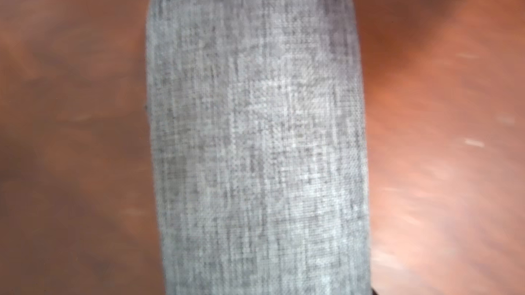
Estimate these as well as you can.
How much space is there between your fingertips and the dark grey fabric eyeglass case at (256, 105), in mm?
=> 69 millimeters
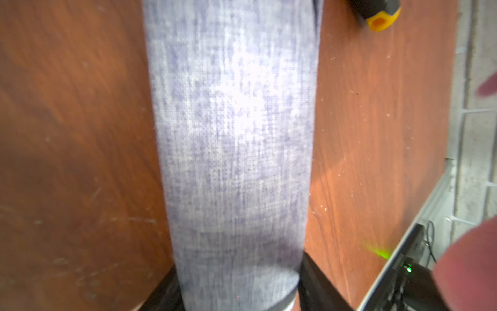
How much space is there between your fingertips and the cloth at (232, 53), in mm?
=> 91 millimeters
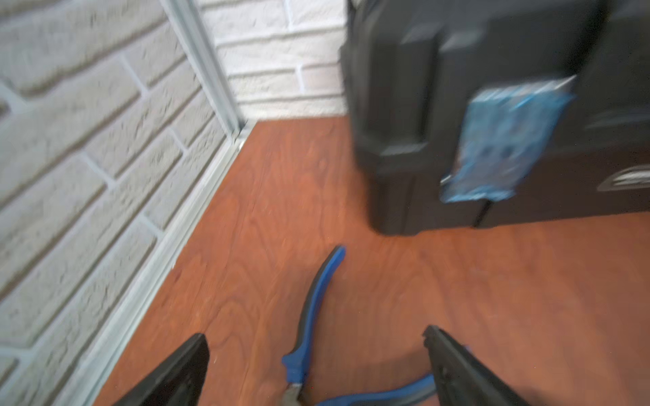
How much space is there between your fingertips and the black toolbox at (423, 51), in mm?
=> 129 millimeters
